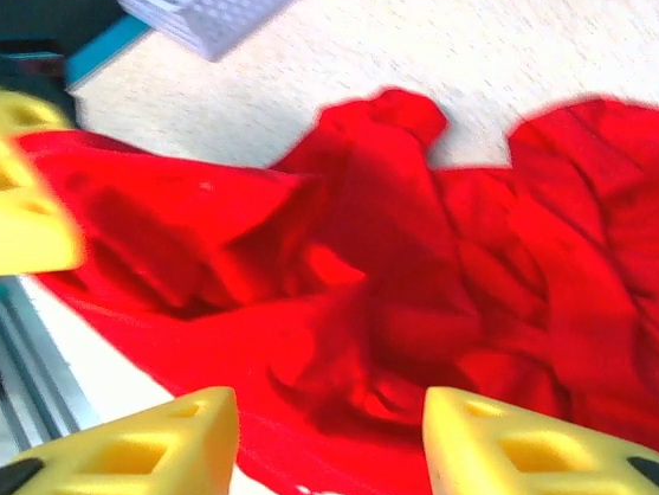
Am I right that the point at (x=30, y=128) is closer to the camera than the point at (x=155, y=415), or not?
No.

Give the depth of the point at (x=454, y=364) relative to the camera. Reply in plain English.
The point at (x=454, y=364) has a depth from the camera of 281 mm.

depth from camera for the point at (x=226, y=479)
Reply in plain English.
From the lens, the point at (x=226, y=479) is about 87 mm away.

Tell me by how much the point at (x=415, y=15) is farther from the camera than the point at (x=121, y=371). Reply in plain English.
From the camera, the point at (x=415, y=15) is more distant than the point at (x=121, y=371) by 141 mm.

